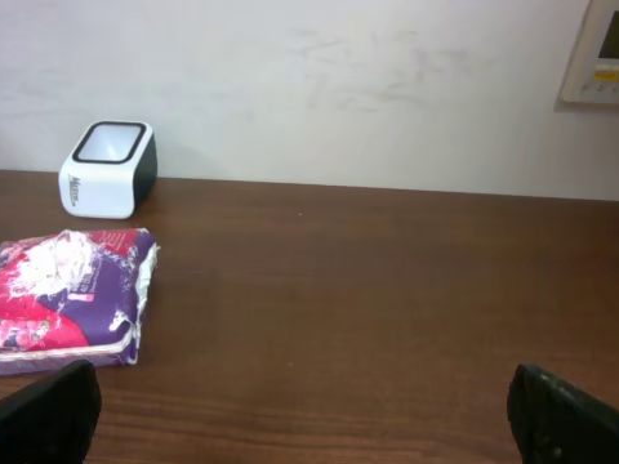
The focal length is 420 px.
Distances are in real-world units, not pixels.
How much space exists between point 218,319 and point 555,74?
53.7 centimetres

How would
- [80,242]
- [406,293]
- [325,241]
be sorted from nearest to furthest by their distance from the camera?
1. [80,242]
2. [406,293]
3. [325,241]

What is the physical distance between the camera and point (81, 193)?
0.493 m

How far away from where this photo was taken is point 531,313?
1.288 ft

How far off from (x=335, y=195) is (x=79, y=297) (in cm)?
38.8

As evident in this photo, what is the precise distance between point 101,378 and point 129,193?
0.255 m

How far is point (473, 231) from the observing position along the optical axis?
1.746 ft

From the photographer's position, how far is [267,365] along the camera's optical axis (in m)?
0.319

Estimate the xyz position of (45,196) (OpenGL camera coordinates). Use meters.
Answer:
(-0.357, 0.048, -0.555)

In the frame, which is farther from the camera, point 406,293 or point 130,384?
point 406,293

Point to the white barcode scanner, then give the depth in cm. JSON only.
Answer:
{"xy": [110, 168], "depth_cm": 49.1}

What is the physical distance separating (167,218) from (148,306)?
0.170 metres

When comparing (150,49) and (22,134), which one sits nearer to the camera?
(150,49)

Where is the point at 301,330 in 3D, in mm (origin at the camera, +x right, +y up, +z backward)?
(-7, -84, -356)

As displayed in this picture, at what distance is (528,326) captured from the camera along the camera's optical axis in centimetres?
37.7

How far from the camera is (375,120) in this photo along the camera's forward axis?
594 millimetres

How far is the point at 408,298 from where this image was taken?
0.402 meters

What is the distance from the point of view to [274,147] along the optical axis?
0.614 m
